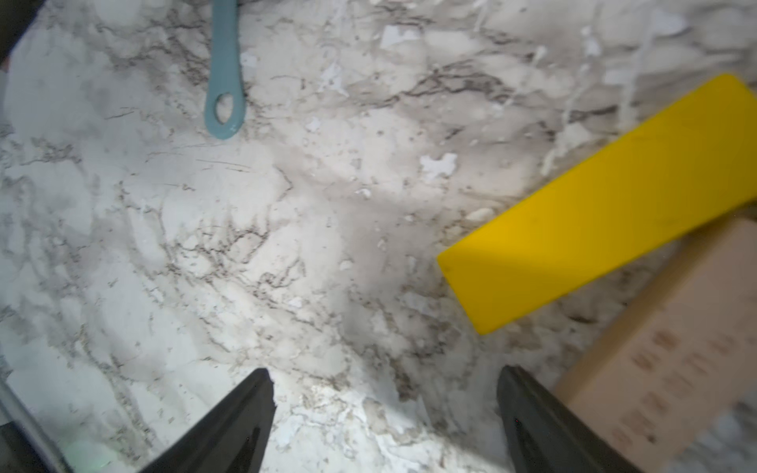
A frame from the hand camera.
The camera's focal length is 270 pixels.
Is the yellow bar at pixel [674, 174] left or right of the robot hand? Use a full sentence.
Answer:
With the gripper as reference, the yellow bar at pixel [674, 174] sits to the right.
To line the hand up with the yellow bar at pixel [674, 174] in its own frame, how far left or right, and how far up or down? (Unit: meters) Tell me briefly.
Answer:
Go 0.080 meters right and 0.069 meters up.
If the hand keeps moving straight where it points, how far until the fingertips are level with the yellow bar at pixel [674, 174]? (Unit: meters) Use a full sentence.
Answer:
The yellow bar at pixel [674, 174] lies ahead of the gripper tips, along the gripper axis, by 0.010 meters.
